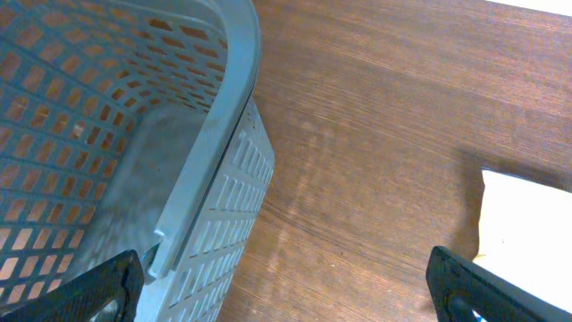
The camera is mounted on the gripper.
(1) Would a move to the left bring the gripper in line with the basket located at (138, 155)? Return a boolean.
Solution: True
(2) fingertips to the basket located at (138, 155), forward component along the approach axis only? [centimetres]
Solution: 32.8 cm
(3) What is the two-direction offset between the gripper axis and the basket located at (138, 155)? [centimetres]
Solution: Left 22.7 cm; down 11.3 cm
